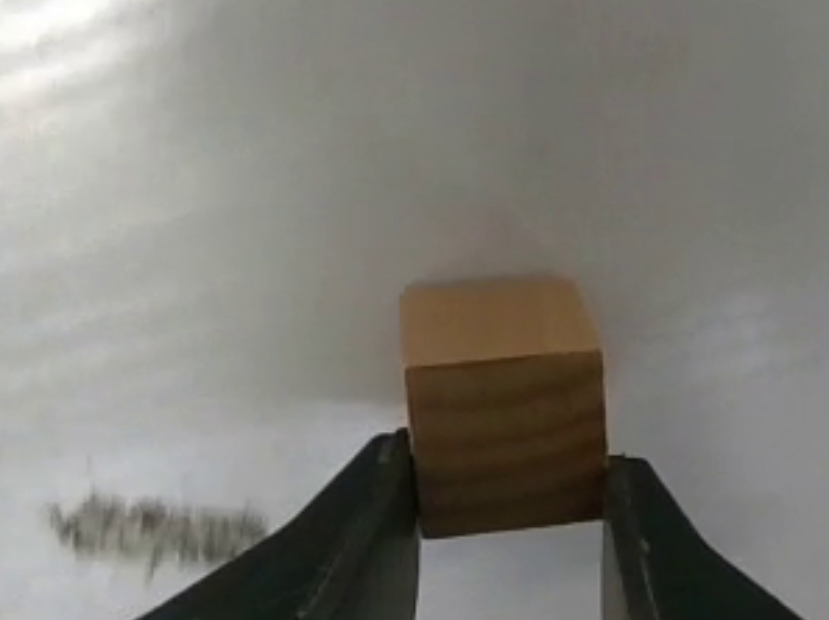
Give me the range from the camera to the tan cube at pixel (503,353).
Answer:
It's about 13.3 cm away.
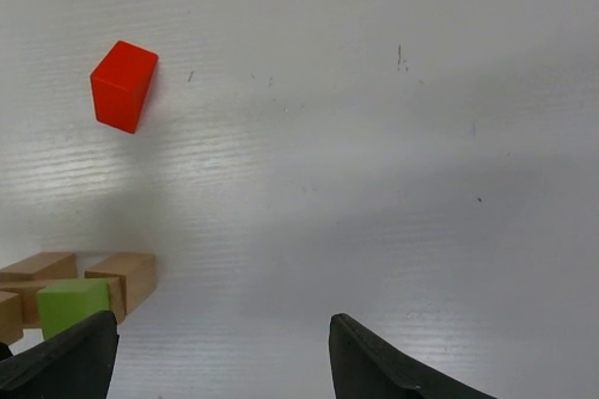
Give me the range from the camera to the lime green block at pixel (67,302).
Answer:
It's about 21.9 cm away.
